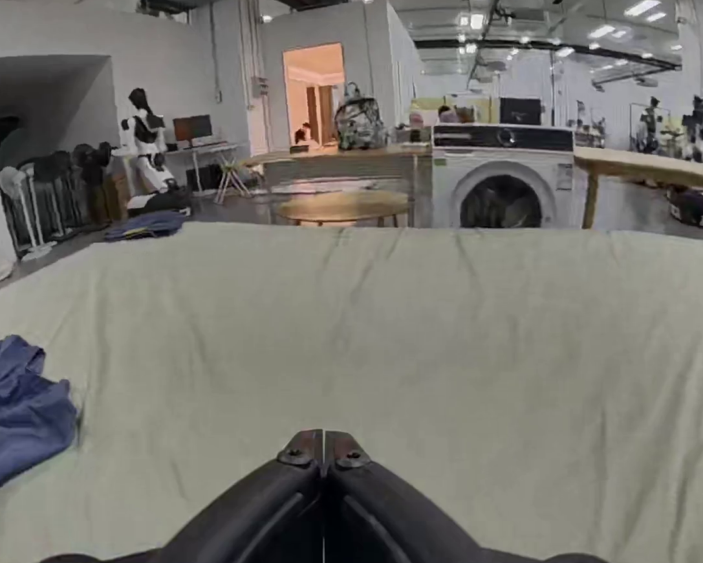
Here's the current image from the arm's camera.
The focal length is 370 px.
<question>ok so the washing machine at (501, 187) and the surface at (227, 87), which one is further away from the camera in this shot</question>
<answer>The surface at (227, 87).</answer>
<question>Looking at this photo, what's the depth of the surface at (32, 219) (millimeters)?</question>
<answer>About 3148 millimeters.</answer>
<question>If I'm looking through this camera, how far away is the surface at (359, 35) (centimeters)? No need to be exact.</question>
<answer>About 546 centimeters.</answer>
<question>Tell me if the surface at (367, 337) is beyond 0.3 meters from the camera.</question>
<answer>Yes.</answer>
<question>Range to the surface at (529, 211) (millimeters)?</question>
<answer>About 1433 millimeters.</answer>
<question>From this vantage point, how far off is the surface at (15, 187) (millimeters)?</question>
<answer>About 2808 millimeters.</answer>
